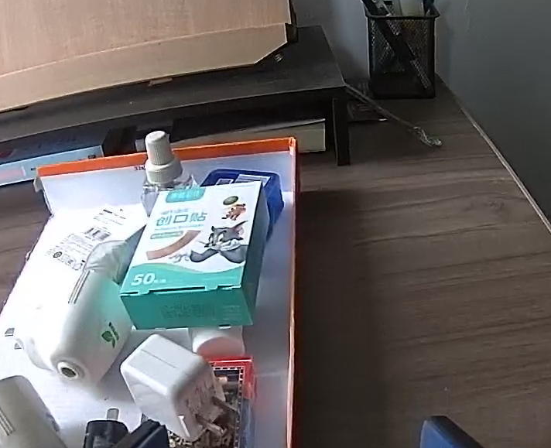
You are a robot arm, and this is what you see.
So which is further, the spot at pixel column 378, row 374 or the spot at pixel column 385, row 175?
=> That would be the spot at pixel column 385, row 175.
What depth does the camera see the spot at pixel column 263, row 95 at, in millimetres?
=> Approximately 480mm.
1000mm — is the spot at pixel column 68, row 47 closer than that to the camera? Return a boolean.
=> True
